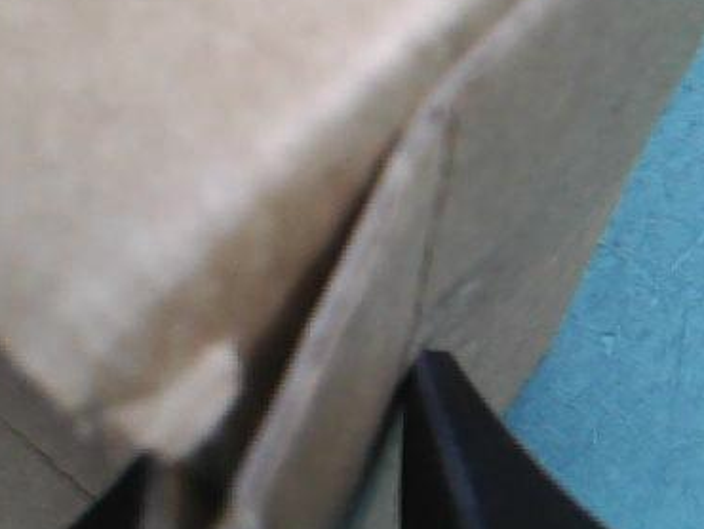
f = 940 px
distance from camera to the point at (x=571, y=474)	0.234 metres
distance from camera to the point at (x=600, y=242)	0.252 metres
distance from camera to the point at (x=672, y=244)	0.252 metres
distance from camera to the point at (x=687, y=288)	0.248 metres
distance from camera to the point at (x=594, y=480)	0.234 metres
